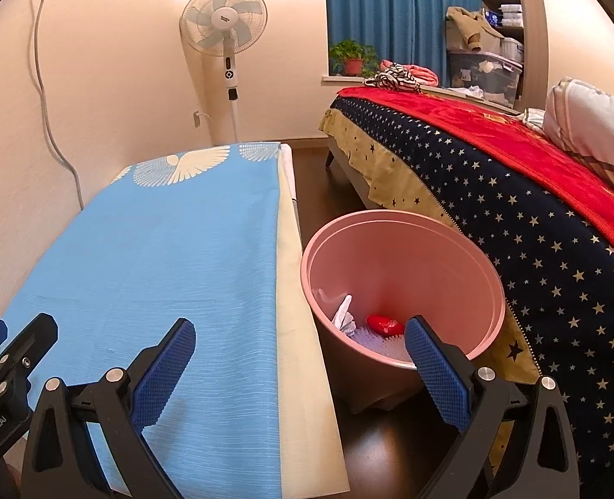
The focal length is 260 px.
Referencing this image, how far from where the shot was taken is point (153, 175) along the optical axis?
1.715 feet

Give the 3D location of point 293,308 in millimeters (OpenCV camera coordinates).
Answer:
(-12, 53, 228)

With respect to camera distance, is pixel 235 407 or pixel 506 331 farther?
pixel 506 331

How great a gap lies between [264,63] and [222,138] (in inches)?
22.30

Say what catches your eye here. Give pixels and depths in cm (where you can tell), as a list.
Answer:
- red wrapper (384, 324): 43.3 cm
- star-patterned bedspread (531, 226)
- standing fan (223, 24)
- crumpled white tissue (344, 315): 40.2 cm
- cream underlay (299, 331): 20.6 cm
- pink bin (459, 264): 32.4 cm

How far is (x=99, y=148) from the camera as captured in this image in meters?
0.453

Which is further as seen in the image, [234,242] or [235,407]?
[234,242]

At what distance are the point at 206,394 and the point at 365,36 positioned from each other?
8.113 ft

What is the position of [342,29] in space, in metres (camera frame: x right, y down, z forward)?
(0.320, -1.845, 1.573)

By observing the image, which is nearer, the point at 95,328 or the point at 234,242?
the point at 95,328

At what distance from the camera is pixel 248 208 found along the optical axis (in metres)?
0.367

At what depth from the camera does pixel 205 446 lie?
12.7cm

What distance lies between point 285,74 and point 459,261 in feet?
4.952

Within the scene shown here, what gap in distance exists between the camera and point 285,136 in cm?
157.7

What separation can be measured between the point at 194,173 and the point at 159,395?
20.86 inches

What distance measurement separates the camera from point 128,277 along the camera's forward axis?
0.261m

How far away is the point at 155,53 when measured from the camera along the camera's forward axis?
0.646m

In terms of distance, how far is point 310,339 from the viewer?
202 millimetres
